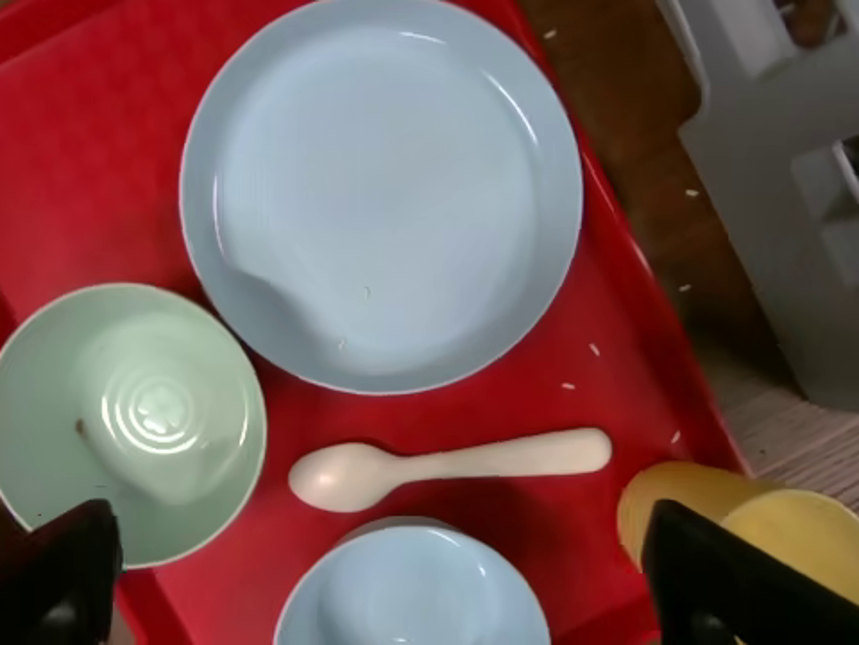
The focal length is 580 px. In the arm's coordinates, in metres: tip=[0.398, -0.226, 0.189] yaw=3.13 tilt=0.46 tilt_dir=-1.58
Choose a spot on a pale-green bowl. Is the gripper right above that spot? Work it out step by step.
Pale-green bowl: pixel (126, 421)
Going straight down, the gripper lands at: (384, 396)
Offset right in the image: about -0.124 m
Offset up in the image: about -0.012 m
Image right, in the arm's axes = (cos(yaw), sin(yaw)) = (cos(3.13), sin(3.13)) = (-1.000, 0.012)
Image up, in the arm's axes = (-sin(yaw), cos(yaw)) = (-0.012, -1.000)
Move = offset right * image right + offset up * image up = -0.124 * (-1.000, 0.012) + (-0.012) * (-0.012, -1.000) = (0.124, 0.011) m
Target = tip + move = (0.398, -0.226) + (0.124, 0.011) = (0.522, -0.215) m
Distance to move = sqrt(0.124^2 + 0.011^2) = 0.124 m
Lined up (within 0.02 m)? 0.124 >= 0.02, so no
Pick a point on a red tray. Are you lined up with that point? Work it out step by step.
Red tray: pixel (29, 215)
Going straight down, the gripper lands at: (384, 396)
Offset right in the image: about -0.175 m
Offset up in the image: about 0.086 m
Image right, in the arm's axes = (cos(yaw), sin(yaw)) = (cos(3.13), sin(3.13)) = (-1.000, 0.012)
Image up, in the arm's axes = (-sin(yaw), cos(yaw)) = (-0.012, -1.000)
Move = offset right * image right + offset up * image up = -0.175 * (-1.000, 0.012) + 0.086 * (-0.012, -1.000) = (0.174, -0.088) m
Target = tip + move = (0.398, -0.226) + (0.174, -0.088) = (0.572, -0.314) m
Distance to move = sqrt(0.174^2 + (-0.088)^2) = 0.195 m
Lined up (within 0.02 m)? 0.195 >= 0.02, so no
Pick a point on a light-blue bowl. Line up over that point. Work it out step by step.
Light-blue bowl: pixel (412, 592)
Going straight down, the gripper lands at: (384, 396)
Offset right in the image: about 0.015 m
Offset up in the image: about -0.098 m
Image right, in the arm's axes = (cos(yaw), sin(yaw)) = (cos(3.13), sin(3.13)) = (-1.000, 0.012)
Image up, in the arm's axes = (-sin(yaw), cos(yaw)) = (-0.012, -1.000)
Move = offset right * image right + offset up * image up = 0.015 * (-1.000, 0.012) + (-0.098) * (-0.012, -1.000) = (-0.014, 0.098) m
Target = tip + move = (0.398, -0.226) + (-0.014, 0.098) = (0.384, -0.128) m
Distance to move = sqrt((-0.014)^2 + 0.098^2) = 0.099 m
Lined up already (within 0.02 m)? 0.099 >= 0.02, so no
